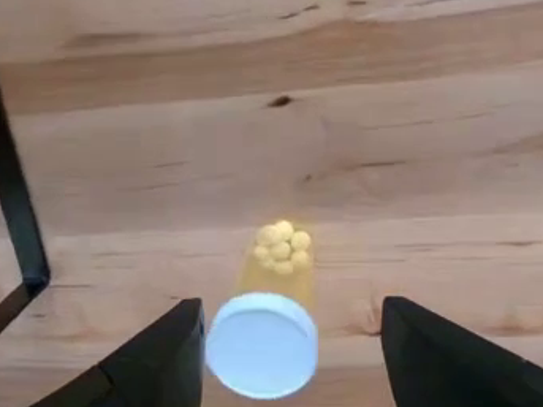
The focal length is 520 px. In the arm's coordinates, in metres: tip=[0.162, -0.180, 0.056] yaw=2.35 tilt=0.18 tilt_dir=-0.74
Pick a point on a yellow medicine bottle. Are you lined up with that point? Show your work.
Yellow medicine bottle: at (262, 333)
Where the gripper would land: (322, 209)
Offset right in the picture ≈ -0.010 m
Offset up in the picture ≈ -0.009 m
Picture right, in the arm's axes = (cos(yaw), sin(yaw)) = (cos(2.35), sin(2.35)) = (-0.703, 0.711)
Picture up, in the arm's axes = (-sin(yaw), cos(yaw)) = (-0.711, -0.703)
Move = offset right · picture right + offset up · picture up = -0.010 · (-0.703, 0.711) + (-0.009) · (-0.711, -0.703) = (0.013, -0.001) m
Target = tip + move = (0.162, -0.180) + (0.013, -0.001) = (0.175, -0.181) m
Length of the move = √(0.013² + (-0.001)²) = 0.013 m
Lined up (within 0.02 m)? 0.013 < 0.02, so yes
